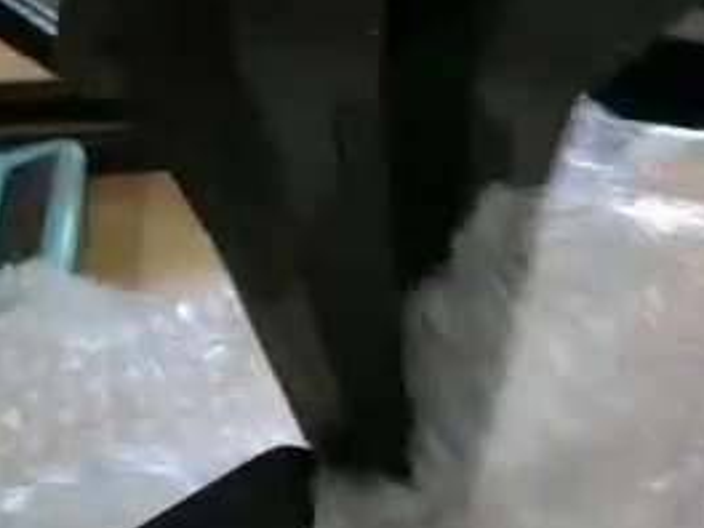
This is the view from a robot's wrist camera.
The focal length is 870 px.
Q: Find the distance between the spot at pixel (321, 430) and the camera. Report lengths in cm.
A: 9.2 cm.
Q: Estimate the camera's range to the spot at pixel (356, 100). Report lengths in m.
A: 0.078 m.
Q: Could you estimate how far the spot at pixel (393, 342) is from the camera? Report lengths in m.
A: 0.082 m.
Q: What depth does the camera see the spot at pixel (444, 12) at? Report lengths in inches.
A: 3.5 in.
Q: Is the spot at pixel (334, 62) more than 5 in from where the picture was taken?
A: No.
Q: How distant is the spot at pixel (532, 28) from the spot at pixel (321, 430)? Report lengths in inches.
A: 1.8 in.
